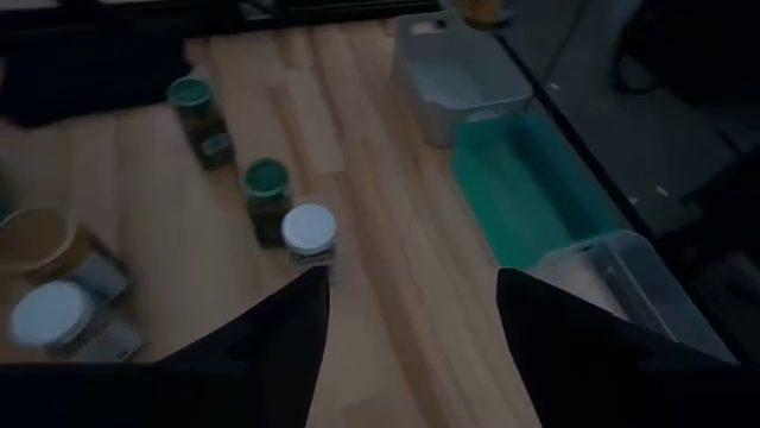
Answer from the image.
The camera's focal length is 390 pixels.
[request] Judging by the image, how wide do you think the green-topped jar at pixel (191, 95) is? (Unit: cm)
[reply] 4.3 centimeters
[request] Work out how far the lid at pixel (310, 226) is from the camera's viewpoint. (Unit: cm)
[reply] 33.7 centimeters
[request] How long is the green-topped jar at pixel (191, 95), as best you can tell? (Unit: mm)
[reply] 108 millimeters
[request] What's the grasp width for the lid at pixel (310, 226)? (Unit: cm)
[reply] 4.6 centimeters
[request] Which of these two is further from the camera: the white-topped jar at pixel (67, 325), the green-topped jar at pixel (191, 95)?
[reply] the green-topped jar
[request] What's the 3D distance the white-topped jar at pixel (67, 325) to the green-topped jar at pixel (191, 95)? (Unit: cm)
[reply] 24.0 centimeters
